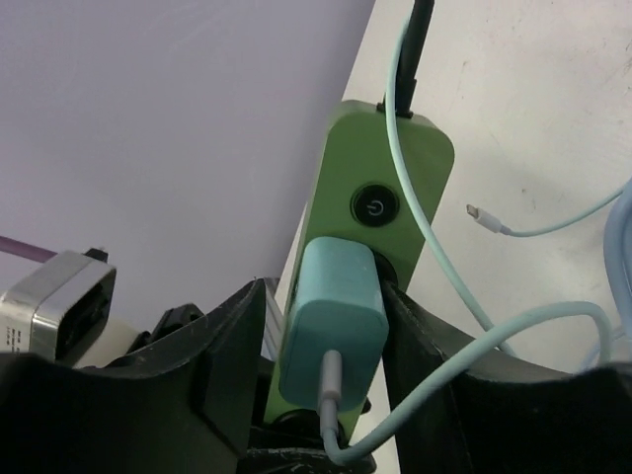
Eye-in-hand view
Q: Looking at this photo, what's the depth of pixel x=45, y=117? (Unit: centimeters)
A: Roughly 40.9cm.
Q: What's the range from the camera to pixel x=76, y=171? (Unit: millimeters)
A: That's 447mm.
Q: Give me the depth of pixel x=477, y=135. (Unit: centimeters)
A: Looks like 29.8cm.
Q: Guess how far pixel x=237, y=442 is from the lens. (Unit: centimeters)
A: Approximately 10.8cm.
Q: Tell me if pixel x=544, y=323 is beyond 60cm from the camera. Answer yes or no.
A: no
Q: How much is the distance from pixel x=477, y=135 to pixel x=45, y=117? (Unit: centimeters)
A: About 43.2cm apart.
